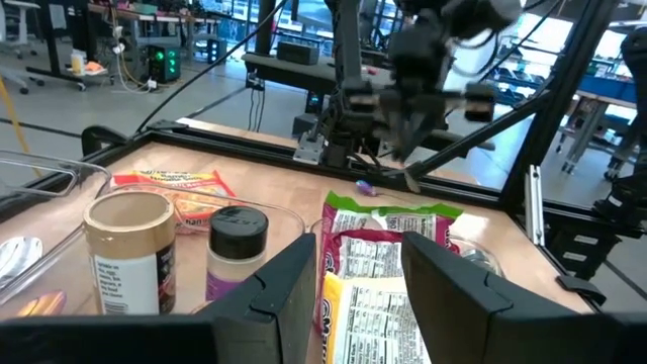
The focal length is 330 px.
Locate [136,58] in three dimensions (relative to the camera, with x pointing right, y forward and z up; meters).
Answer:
(-2.302, 3.946, 1.546)

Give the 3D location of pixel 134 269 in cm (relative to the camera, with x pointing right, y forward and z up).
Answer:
(-13.5, 22.9, -5.9)

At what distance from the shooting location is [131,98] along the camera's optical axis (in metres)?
3.54

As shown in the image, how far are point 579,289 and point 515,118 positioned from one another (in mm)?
294

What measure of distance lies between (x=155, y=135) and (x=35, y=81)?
12.816 feet

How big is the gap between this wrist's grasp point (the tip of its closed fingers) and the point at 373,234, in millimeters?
156

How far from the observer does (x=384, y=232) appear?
264 millimetres

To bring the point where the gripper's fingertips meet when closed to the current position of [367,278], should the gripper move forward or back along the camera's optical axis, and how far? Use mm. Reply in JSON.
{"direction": "forward", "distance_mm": 118}

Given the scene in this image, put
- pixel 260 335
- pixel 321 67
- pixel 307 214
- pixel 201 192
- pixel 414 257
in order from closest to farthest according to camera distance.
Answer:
pixel 260 335, pixel 414 257, pixel 201 192, pixel 307 214, pixel 321 67

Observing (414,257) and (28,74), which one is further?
(28,74)

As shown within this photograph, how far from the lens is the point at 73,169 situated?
45.7 centimetres

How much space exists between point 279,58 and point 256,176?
579 millimetres

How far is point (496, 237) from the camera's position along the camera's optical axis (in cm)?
54.9

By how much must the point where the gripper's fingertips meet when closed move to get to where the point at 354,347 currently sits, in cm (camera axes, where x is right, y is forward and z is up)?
(0.7, 8.5, -7.8)

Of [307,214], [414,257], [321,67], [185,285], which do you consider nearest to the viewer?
[414,257]

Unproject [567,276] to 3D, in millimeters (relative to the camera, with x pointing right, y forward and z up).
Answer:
(347, 465, -131)

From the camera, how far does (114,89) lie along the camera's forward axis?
3.71m

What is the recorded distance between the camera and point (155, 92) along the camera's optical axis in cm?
389.5

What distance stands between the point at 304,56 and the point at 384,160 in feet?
1.50

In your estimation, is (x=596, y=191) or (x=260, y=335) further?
(x=596, y=191)

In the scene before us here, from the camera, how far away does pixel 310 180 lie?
0.61 metres

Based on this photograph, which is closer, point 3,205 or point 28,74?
point 3,205

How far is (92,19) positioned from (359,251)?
4.60 metres

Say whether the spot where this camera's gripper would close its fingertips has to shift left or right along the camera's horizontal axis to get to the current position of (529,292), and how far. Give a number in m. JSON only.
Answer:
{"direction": "right", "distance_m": 0.031}

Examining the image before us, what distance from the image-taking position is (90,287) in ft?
0.99

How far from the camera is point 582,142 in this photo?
394.6 centimetres

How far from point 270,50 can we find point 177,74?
4.04 meters
